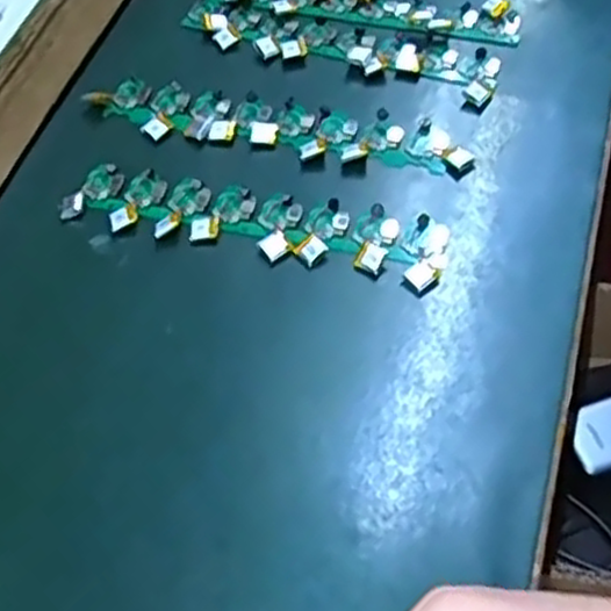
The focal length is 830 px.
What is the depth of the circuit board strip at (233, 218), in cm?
48.1
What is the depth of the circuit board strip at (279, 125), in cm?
52.2
